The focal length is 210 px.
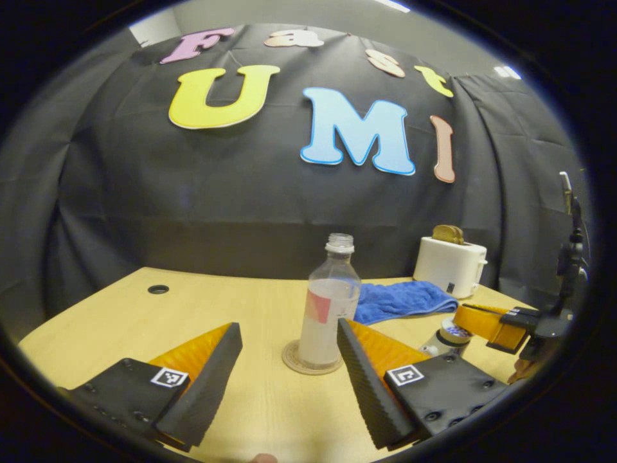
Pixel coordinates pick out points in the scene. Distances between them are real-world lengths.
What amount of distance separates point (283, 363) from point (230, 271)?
0.372 metres

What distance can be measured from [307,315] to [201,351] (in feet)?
0.524

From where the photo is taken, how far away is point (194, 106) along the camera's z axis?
43.5cm

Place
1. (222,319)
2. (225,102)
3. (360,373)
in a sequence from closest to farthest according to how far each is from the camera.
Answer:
(360,373)
(222,319)
(225,102)

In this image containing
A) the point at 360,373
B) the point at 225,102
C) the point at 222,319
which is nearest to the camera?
the point at 360,373

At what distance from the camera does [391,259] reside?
25.49 inches

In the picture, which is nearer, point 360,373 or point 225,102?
point 360,373

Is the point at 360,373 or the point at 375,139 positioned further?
the point at 375,139

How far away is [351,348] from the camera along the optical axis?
0.101 m

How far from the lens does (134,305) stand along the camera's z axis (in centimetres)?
30.3

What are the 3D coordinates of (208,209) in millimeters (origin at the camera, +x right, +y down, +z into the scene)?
(-267, -70, 503)

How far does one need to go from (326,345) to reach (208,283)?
0.407 m

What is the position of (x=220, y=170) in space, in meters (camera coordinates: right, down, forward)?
(-0.230, -0.188, 0.492)

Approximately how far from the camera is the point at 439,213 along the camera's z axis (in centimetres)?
66.9

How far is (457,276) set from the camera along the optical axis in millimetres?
478

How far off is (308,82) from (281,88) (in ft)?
0.323

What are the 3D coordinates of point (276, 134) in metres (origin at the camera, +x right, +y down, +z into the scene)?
(-0.081, -0.310, 0.511)

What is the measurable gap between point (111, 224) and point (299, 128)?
680 millimetres

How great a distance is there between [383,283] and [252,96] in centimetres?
77.5

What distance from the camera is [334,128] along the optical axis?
538mm

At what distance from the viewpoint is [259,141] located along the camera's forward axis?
50.4 centimetres

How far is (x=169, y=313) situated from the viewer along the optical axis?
1.049 feet
